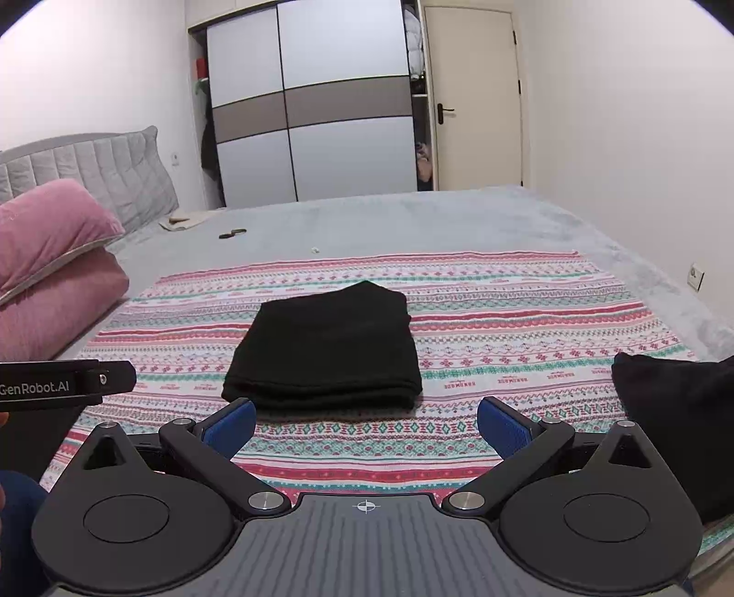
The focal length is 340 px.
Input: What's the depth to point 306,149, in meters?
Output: 2.004 meters
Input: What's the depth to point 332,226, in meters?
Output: 1.110 meters
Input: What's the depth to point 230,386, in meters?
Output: 0.399 meters
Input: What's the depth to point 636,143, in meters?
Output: 1.116 meters
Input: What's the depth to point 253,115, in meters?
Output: 1.932 meters
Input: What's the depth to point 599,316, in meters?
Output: 0.494 meters
